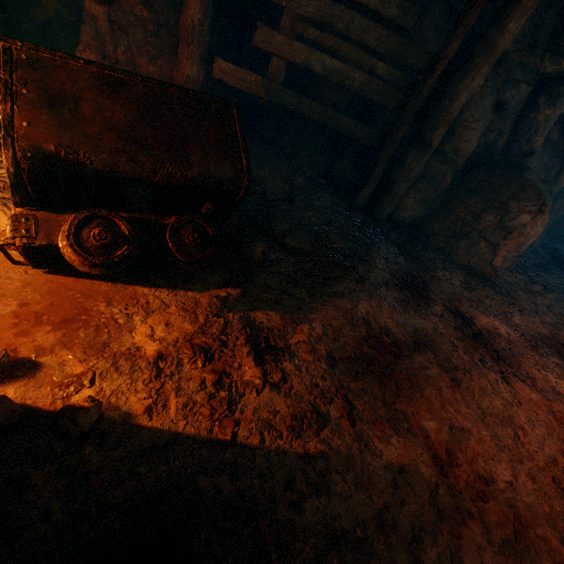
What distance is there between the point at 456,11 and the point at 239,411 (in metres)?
6.71

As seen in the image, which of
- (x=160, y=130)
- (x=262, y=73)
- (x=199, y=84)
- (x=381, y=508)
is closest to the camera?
(x=381, y=508)

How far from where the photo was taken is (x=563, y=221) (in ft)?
30.2

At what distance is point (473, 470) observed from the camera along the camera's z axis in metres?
2.21

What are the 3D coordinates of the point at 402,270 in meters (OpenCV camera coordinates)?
(1.65, -0.15, 3.98)

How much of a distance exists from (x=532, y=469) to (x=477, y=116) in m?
5.41

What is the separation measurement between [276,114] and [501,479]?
19.2 feet

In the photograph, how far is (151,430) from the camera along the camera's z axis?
1643mm

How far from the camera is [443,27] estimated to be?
4941 mm

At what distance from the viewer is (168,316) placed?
7.21ft

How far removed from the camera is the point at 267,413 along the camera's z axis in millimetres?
1920

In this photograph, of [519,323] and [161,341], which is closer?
[161,341]

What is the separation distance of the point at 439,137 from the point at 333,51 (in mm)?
1833

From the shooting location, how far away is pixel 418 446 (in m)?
2.16

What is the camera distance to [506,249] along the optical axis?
4.98 m

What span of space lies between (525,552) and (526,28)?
6.74m

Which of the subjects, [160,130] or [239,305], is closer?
[160,130]

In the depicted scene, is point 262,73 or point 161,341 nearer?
point 161,341

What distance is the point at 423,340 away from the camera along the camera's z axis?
3172 millimetres

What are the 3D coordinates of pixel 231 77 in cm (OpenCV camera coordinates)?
(-72, -286, 402)

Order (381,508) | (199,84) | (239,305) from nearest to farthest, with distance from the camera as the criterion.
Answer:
(381,508)
(239,305)
(199,84)

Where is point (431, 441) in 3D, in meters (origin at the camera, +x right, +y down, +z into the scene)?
(1.16, 1.23, 2.26)

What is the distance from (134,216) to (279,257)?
1557 mm
